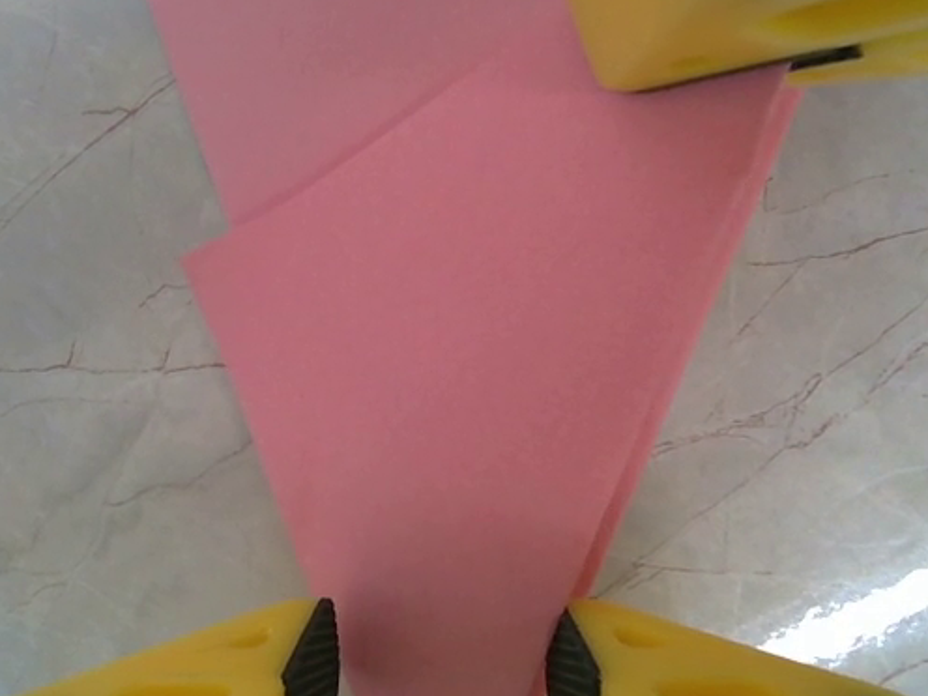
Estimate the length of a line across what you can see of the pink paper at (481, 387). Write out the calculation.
Real size: about 7.2 cm
Endpoints: (190, 262), (643, 457)
Size in pixels = sqrt((643 - 190)^2 + (457 - 262)^2) = 493 px
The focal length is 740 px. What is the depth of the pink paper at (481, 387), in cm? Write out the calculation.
Distance from the camera = focal length * real size / size in pixels = 740 * 7.2 / 493 = 10.8 cm
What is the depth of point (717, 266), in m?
0.104
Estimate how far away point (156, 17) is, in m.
0.112
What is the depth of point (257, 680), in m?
0.069
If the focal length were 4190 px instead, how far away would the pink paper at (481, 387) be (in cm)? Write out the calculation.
Distance from the camera = focal length * real size / size in pixels = 4190 * 7.2 / 493 = 61.2 cm
